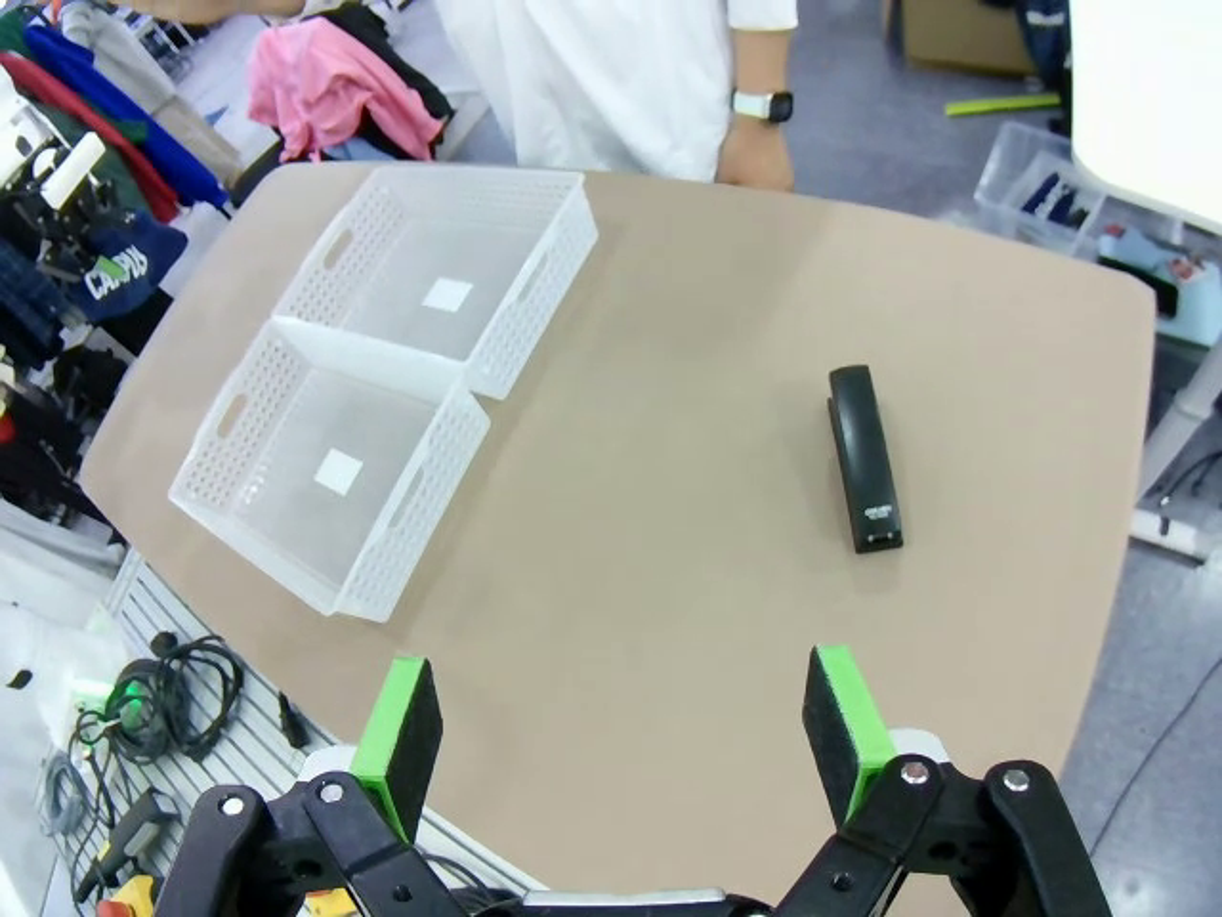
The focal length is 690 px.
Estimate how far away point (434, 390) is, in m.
0.58
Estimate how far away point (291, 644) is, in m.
0.56
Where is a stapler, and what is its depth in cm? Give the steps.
Position in the image: (860, 461)
Endpoints: (846, 368), (880, 548)
Span in pixels = √((880 − 846)² + (548 − 368)²) = 183 px
Actual span ≈ 11.9 cm
Distance = focal length × actual span / span in pixels = 690 × 11.9 / 183 = 44.9 cm
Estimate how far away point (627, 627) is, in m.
0.47
